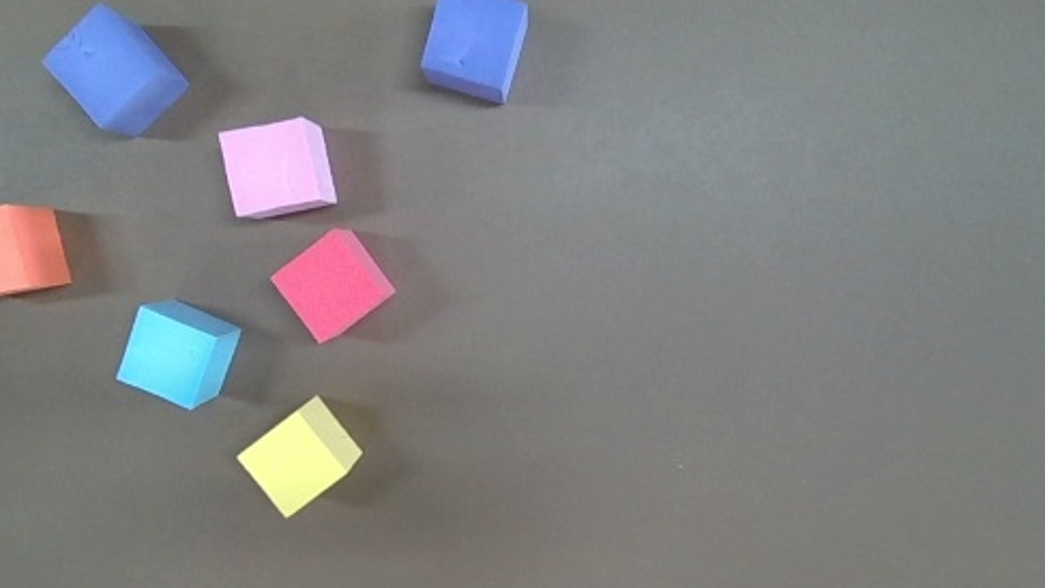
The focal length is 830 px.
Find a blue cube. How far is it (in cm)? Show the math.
Position in the image: (110, 65)
Edges: (81, 106), (148, 40)
Apparent span = √((148 − 81)² + (106 − 40)²) = 94 px
Physical span ≈ 6.7 cm
Depth = focal length × physical span ÷ apparent span = 830 × 6.7 ÷ 94 = 59.2 cm
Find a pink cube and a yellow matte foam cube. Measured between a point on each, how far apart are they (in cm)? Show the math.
Pink cube: pixel (333, 284), depth ≈ 59.8 cm
Yellow matte foam cube: pixel (305, 456), depth ≈ 61.8 cm
Gap in the image plane ≈ 12.8 cm
Depth gap = 61.8 − 59.8 = 2.0 cm
Straight-line distance = √(gap in the image plane² + depth gap²) = √(12.8² + 2.0²) = 13.0 cm
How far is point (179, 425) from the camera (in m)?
0.683
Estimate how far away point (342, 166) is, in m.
0.642
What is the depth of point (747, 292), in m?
0.647
